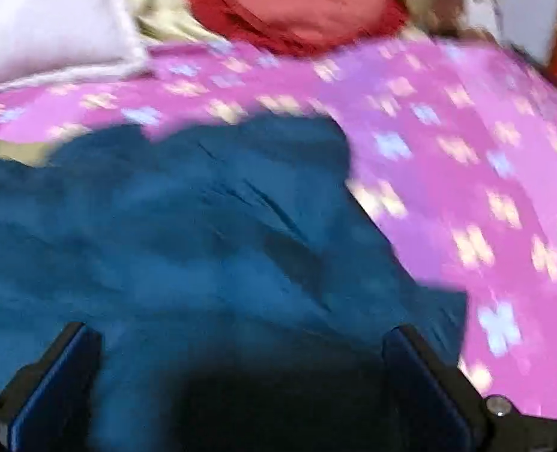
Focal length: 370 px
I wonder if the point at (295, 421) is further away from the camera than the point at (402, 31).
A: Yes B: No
B
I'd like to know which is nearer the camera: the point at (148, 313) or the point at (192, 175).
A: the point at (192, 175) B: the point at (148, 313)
B
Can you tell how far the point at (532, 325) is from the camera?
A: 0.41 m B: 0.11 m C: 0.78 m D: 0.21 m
D
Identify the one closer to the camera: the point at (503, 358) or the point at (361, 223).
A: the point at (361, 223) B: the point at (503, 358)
A
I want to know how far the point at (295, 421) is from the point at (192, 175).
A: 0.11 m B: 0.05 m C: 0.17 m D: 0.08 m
A
